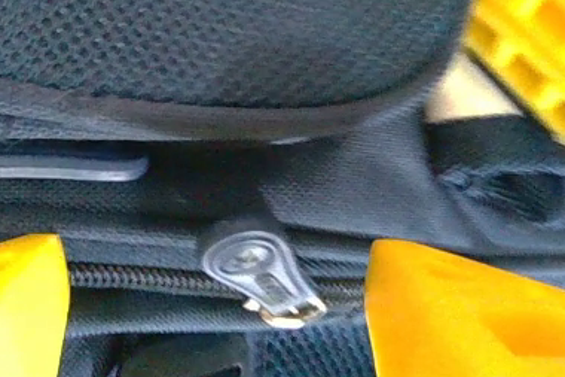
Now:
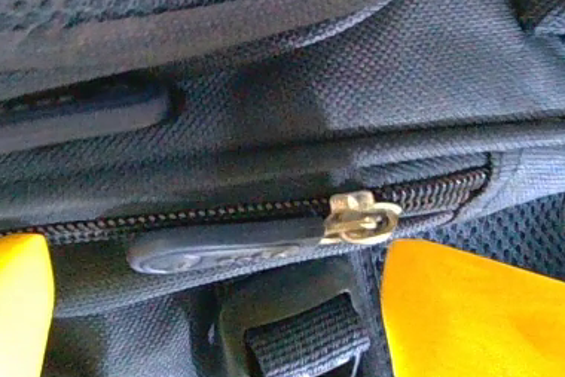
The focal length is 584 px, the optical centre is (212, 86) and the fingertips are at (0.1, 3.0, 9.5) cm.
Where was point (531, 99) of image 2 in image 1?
[428, 231]
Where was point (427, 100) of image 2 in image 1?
[351, 213]
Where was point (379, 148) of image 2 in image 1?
[306, 243]
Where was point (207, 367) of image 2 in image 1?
out of view
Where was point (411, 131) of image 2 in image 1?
[332, 236]
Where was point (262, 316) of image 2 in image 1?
[161, 374]
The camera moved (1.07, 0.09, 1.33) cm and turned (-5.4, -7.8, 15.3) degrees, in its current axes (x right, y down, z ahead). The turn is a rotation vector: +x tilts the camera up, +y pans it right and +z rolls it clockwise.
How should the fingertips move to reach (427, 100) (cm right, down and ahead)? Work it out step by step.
Same point in image 1: (351, 213)
Lens distortion: small
With the camera's turn undone = (351, 213) rotated by (5.4, 7.8, -15.3) degrees = (458, 108)
Shift in x = 458 − 427 = 31 px
Pixels from centre = 458 − 212 = 246 px
Depth = (focal length × move right − pixels from centre × move ahead) / shift = (584 × 1.07 − 246 × 1.33) / 31 = (624.88 − 327.18) / 31 = 297.7 / 31 = 9.6 cm
Right of the camera = (x − centre x) × depth / focal length = (427 − 212) × 9.6 / 584 = 3.5 cm
Down from the camera = (y − centre y) × depth / focal length = (100 − 86) × 9.6 / 584 = 0.2 cm
Offset = (right, down, depth) − fingertips = (3.5, 0.2, 9.6) − (0.1, 3.0, 9.5) = (3.4, -2.8, 0.1) cm
Between the fingers? no
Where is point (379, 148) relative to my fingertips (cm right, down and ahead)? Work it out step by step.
Same point in image 1: (306, 243)
Lens distortion: small
With the camera's turn undone = (306, 243) rotated by (5.4, 7.8, -15.3) degrees = (418, 149)
Shift in x = 418 − 379 = 39 px
Pixels from centre = 418 − 212 = 206 px
Depth = (focal length × move right − pixels from centre × move ahead) / shift = (584 × 1.07 − 206 × 1.33) / 39 = (624.88 − 273.98) / 39 = 350.9 / 39 = 9.0 cm
Right of the camera = (x − centre x) × depth / focal length = (379 − 212) × 9.0 / 584 = 2.6 cm
Down from the camera = (y − centre y) × depth / focal length = (148 − 86) × 9.0 / 584 = 1.0 cm
Offset = (right, down, depth) − fingertips = (2.6, 1.0, 9.0) − (0.1, 3.0, 9.5) = (2.5, -2.0, -0.5) cm
Between the fingers? no
